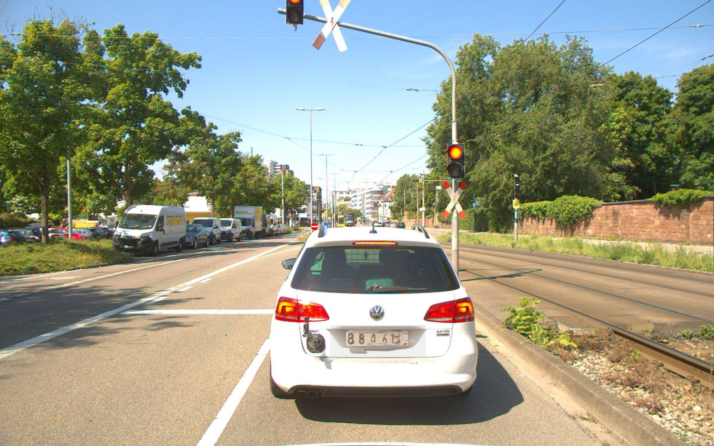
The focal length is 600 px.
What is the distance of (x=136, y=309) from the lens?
10.5m

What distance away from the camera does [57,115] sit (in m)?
23.7

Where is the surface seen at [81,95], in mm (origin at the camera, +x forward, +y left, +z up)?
(24536, 11498, 4817)

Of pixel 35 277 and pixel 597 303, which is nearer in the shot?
pixel 597 303

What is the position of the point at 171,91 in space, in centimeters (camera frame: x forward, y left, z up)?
(3547, 1128, 722)

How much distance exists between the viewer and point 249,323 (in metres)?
9.03

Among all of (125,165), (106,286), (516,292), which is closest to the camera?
(516,292)

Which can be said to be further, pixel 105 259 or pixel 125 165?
pixel 125 165

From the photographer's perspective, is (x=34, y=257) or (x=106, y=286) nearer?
(x=106, y=286)

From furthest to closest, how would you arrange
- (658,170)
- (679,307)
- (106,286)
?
(658,170), (106,286), (679,307)

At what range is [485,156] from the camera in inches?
2195

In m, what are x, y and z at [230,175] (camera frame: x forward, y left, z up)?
(56.26, 12.37, 3.93)

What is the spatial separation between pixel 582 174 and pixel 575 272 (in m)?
42.9

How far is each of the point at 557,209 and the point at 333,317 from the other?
126 ft

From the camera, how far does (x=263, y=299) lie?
11.8 meters

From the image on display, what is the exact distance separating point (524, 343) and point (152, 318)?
5694 millimetres

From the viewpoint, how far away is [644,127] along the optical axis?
254 feet

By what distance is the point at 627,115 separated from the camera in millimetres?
74180

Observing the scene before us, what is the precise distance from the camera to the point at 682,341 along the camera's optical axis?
7.69 metres

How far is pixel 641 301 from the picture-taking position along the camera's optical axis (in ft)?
32.5

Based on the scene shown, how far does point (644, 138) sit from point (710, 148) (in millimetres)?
9902

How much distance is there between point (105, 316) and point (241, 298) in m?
2.84

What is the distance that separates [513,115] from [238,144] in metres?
25.0
